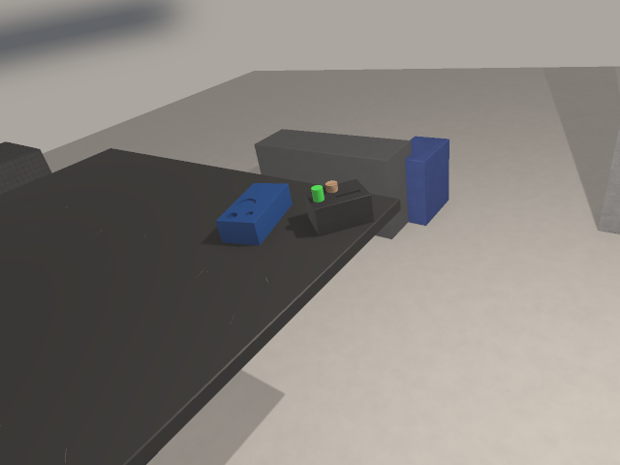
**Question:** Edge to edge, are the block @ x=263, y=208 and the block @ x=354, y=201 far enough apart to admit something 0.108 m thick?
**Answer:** no

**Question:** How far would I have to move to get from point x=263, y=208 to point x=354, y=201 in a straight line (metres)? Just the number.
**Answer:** 0.190

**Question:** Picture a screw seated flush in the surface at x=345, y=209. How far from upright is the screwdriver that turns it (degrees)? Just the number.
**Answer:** 90

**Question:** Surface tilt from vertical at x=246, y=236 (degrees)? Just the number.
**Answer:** 0

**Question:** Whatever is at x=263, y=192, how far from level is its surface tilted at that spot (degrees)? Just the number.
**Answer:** 0

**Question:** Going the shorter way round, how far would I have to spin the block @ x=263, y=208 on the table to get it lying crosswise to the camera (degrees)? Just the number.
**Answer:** 69

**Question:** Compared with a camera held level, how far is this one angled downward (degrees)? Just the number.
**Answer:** 31

